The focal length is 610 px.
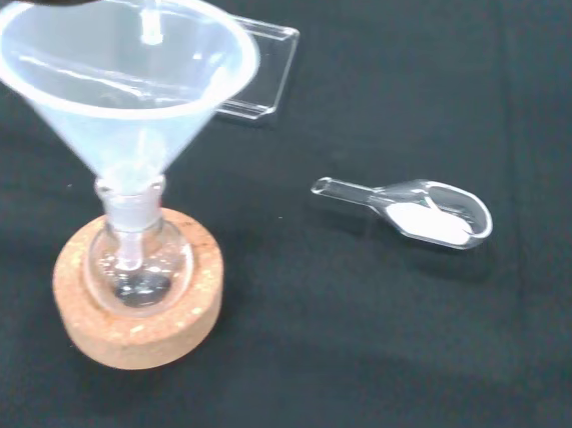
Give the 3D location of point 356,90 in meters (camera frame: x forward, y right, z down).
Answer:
(0.449, 0.051, -0.091)

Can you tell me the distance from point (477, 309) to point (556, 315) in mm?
47

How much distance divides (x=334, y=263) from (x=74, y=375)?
149 mm

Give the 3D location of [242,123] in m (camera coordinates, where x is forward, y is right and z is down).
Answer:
(0.413, -0.029, -0.061)

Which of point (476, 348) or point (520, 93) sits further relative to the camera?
point (520, 93)

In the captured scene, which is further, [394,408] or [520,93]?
[520,93]

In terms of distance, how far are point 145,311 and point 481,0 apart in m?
0.424

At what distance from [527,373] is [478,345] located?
0.092 feet

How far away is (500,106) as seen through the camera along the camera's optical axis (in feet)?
1.506

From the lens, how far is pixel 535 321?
1.136 ft

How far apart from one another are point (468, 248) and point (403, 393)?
106 millimetres

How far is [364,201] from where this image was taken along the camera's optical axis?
0.379 m

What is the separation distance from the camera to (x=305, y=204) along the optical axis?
37.7 centimetres

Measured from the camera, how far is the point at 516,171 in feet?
1.372

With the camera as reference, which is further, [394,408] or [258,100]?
[258,100]

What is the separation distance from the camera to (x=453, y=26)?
20.27 inches

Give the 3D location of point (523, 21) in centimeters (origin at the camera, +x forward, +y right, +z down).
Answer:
(53.3, 20.6, -16.8)

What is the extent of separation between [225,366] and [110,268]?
76 millimetres

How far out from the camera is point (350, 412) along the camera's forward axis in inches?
11.86

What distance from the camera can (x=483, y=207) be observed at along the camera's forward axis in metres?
0.371

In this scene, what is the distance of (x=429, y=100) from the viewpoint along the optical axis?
0.452 meters
